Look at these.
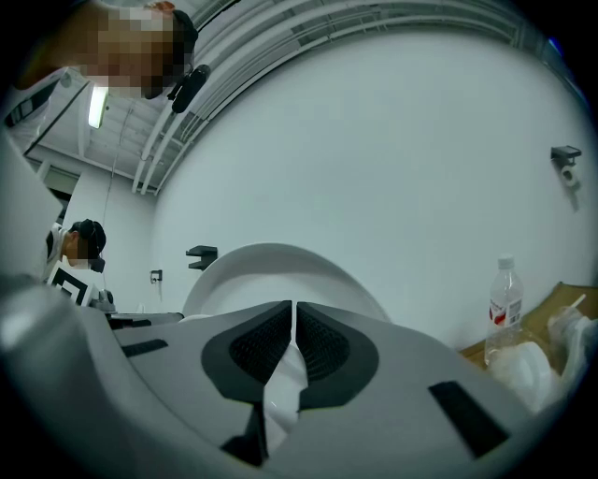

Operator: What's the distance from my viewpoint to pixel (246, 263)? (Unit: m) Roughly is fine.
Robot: Approximately 0.20 metres.
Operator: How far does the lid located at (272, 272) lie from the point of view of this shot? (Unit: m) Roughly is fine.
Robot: Approximately 0.19 metres.
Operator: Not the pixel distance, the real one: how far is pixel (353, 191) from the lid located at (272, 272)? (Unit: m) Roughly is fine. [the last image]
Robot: Approximately 0.32 metres.
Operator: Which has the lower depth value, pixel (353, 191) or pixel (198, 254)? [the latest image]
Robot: Pixel (353, 191).
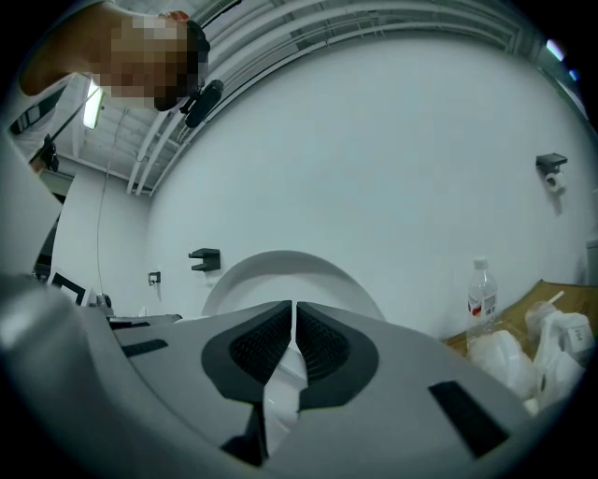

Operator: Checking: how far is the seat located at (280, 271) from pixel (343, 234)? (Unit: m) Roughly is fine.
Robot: Approximately 0.25 metres.
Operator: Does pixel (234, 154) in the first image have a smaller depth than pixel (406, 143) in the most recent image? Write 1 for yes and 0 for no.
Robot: 0
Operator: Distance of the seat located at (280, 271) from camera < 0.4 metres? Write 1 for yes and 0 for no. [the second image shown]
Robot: 1
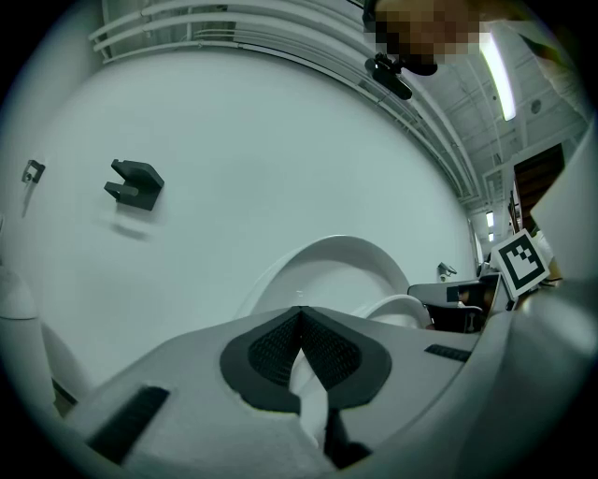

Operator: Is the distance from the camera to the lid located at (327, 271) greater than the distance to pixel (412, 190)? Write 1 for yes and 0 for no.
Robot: 0
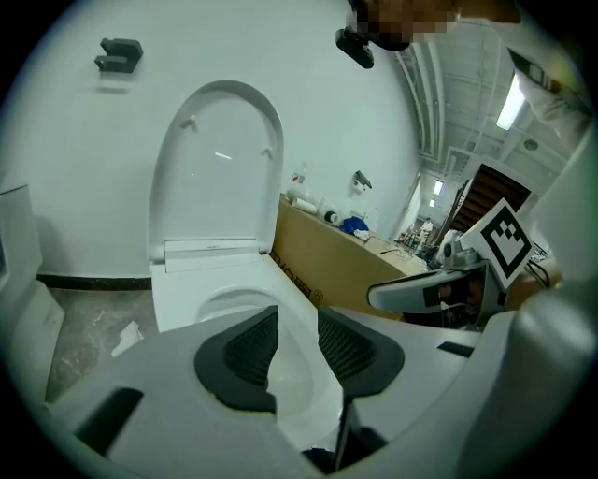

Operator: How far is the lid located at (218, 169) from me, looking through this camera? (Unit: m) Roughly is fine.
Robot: Approximately 0.35 metres.
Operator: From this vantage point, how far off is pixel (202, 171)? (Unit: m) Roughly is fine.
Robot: Approximately 0.32 metres.
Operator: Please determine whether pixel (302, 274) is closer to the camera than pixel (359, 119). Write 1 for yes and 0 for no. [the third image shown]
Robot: 1
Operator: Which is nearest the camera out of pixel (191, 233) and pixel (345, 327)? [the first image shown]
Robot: Pixel (345, 327).
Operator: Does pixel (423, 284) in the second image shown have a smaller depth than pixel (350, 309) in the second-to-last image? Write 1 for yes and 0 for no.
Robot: 0
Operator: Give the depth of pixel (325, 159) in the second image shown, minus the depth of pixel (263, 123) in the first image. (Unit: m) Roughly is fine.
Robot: -0.18 metres.
